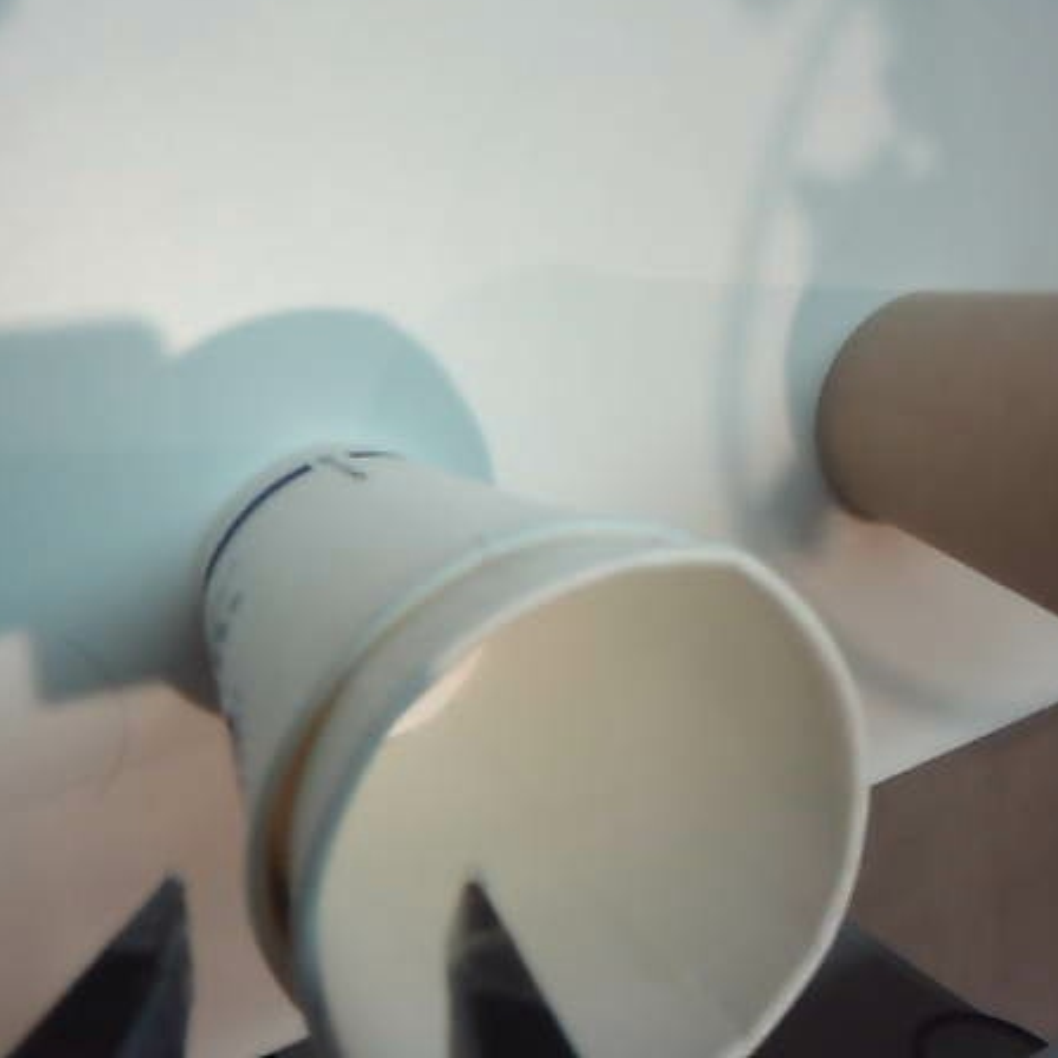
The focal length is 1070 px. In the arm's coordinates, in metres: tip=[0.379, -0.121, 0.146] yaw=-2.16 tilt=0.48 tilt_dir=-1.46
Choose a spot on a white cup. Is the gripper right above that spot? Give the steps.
White cup: pixel (586, 716)
Going straight down, the gripper lands at: (292, 865)
Gap right in the image: about 0.063 m
Gap up in the image: about -0.013 m (measured in the arm's xy plane; from this camera angle, the point appears above the landing spot)
Image right, in the arm's axes = (cos(yaw), sin(yaw)) = (cos(-2.16), sin(-2.16)) = (-0.556, -0.831)
Image up, in the arm's axes = (-sin(yaw), cos(yaw)) = (0.831, -0.556)
Move = gap right * image right + gap up * image up = 0.063 * (-0.556, -0.831) + (-0.013) * (0.831, -0.556) = (-0.046, -0.045) m
Target = tip + move = (0.379, -0.121) + (-0.046, -0.045) = (0.333, -0.166) m
Length of the move = sqrt((-0.046)^2 + (-0.045)^2) = 0.064 m
Lined up (within 0.02 m)? 0.064 >= 0.02, so no
